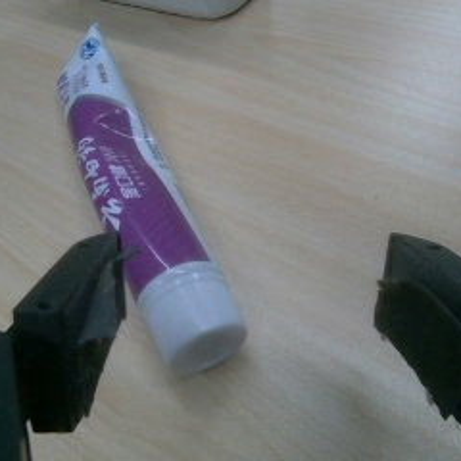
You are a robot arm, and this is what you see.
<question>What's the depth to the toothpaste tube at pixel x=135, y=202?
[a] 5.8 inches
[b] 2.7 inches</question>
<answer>a</answer>
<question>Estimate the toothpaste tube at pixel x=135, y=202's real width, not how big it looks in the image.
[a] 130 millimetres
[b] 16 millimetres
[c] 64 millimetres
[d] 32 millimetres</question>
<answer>d</answer>
